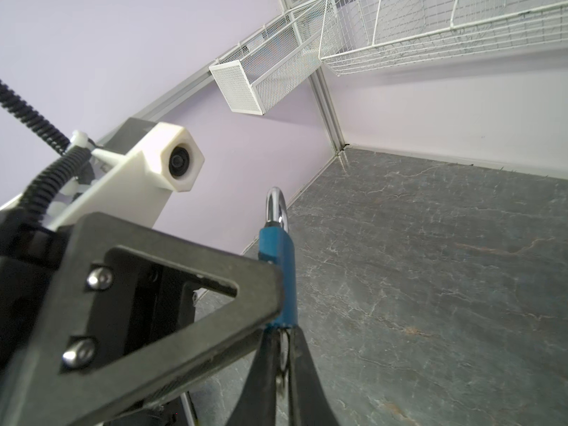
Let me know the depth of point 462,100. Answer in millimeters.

approx. 487 mm

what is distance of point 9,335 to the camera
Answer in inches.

approx. 2.8 in

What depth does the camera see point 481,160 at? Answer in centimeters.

approx. 52.5 cm

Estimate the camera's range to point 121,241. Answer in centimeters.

approx. 8.8 cm

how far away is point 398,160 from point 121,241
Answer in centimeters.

approx. 67.0 cm

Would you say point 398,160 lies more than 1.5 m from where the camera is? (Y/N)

N

